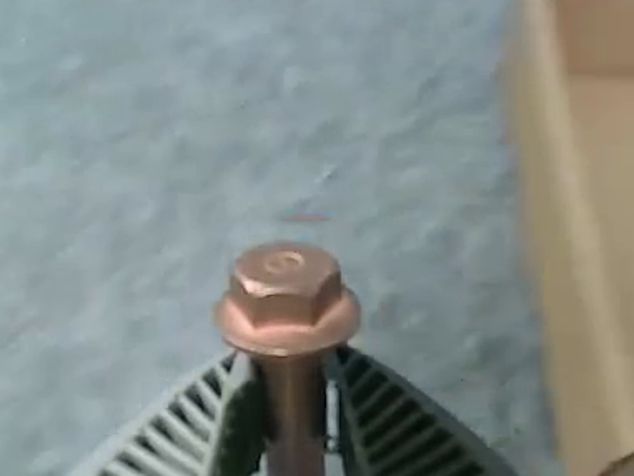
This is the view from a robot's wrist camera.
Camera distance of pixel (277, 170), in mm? Estimated at 295 mm.
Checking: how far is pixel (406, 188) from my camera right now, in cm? Around 28.2 cm.
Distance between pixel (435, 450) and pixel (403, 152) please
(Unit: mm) approx 202 mm
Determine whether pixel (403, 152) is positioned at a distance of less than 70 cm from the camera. yes
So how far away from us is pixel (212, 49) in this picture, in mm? Roughly 342 mm from the viewpoint.
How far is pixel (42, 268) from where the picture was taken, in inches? The camera is 10.7 in from pixel (42, 268).
